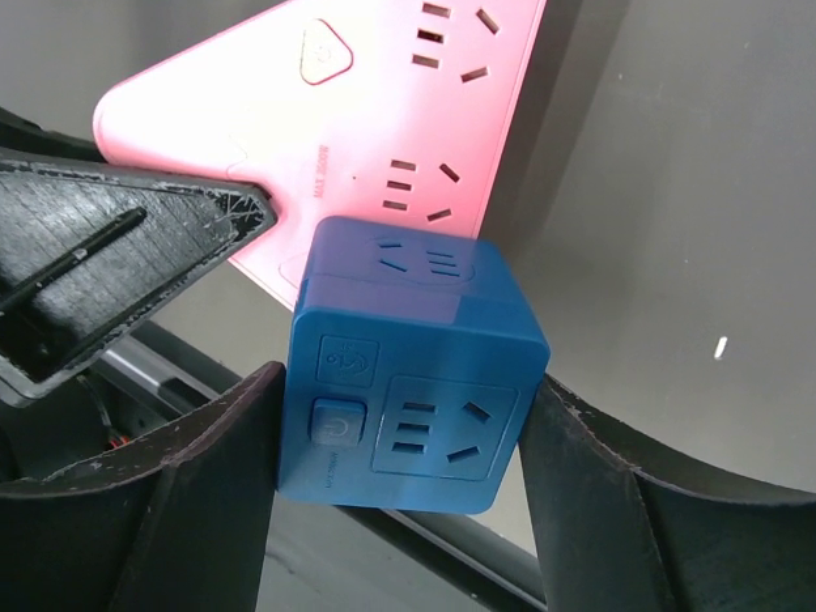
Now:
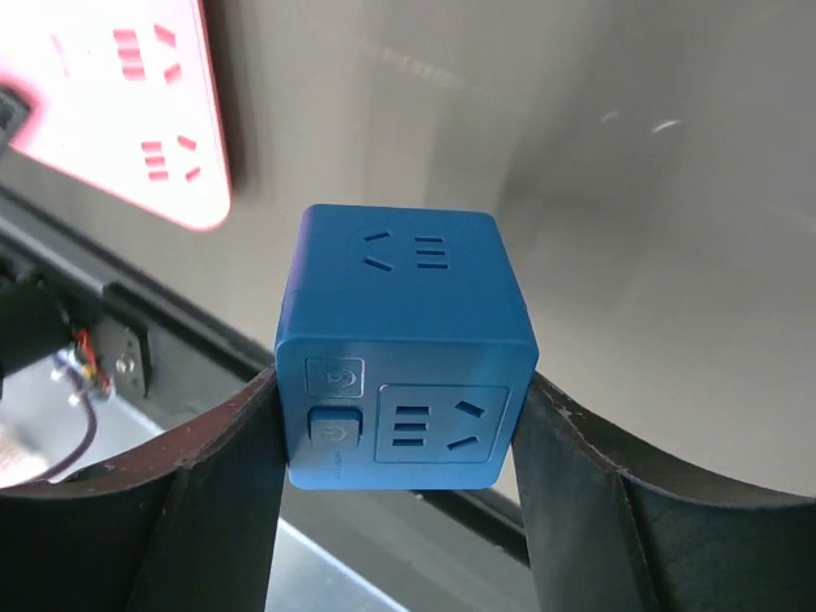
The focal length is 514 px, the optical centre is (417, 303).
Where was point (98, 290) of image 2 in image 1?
[153, 386]
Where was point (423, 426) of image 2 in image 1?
moved
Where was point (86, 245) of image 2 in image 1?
[148, 327]
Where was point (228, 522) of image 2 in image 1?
on the gripper
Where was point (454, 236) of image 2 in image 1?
moved
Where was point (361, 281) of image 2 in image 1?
moved
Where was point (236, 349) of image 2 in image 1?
hidden
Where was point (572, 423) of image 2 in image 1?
on the gripper
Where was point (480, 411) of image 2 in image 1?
moved
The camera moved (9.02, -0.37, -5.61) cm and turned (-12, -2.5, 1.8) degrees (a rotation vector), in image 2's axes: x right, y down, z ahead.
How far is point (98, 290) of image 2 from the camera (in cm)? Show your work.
Match in image 1: (153, 386)
Lens distortion: small
Corrected for the turn = (153, 386) rotated by (12, 2.5, -1.8) degrees = (185, 285)
Disparity in x = 185 - 98 = 87 px
Pixels from centre = 185 - 417 = -232 px
Depth = (focal length * move right - pixels from centre * move ahead) / disparity = (514 * 9.02 - (-232) * (-5.61)) / 87 = (4636.28 - 1301.52) / 87 = 3334.76 / 87 = 38.3 cm
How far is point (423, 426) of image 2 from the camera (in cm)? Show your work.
Match in image 1: it moved, so can't triangulate
Estimated depth: about 12.3 cm
